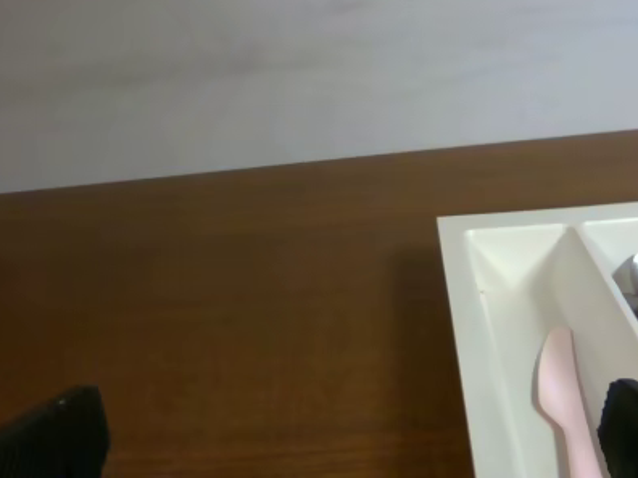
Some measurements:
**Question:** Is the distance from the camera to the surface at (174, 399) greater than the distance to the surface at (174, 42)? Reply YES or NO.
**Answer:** NO

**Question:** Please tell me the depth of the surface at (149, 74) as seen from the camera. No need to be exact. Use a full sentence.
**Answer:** Seen from the camera, the surface at (149, 74) lies at a depth of 60 centimetres.

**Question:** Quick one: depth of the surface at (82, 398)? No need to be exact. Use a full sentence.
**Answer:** The estimated depth of the surface at (82, 398) from the camera is 9 centimetres.

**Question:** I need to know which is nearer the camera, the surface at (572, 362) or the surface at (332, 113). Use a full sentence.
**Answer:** Of the two, the surface at (572, 362) and the surface at (332, 113), the one nearest the camera is the surface at (572, 362).

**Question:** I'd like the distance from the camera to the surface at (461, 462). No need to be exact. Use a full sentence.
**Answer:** The range from the camera to the surface at (461, 462) is 27 centimetres.

